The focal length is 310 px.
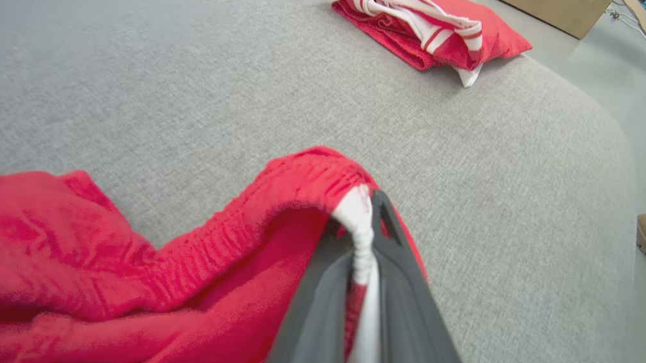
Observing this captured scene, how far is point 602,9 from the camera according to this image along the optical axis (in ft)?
4.46

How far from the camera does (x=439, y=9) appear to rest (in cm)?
23.9

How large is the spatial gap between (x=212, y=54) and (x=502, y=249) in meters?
0.23

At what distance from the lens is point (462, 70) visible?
0.26 metres

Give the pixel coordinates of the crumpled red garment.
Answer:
[72,283]

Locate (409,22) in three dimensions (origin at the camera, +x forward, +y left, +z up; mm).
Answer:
(264, -75, 139)

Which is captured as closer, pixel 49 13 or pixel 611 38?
pixel 49 13

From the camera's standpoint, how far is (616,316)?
0.582 ft

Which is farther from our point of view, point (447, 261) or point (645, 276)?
point (645, 276)

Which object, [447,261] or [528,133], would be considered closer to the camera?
[447,261]

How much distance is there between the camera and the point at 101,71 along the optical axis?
7.77 inches

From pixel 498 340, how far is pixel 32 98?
27.2cm

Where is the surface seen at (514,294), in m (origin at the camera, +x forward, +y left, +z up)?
(0.159, -0.104, -0.062)

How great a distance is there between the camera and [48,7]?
0.23 meters

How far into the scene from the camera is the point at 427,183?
0.620 feet

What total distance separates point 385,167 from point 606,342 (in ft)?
0.55

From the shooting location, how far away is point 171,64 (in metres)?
0.21

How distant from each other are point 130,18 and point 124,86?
91mm
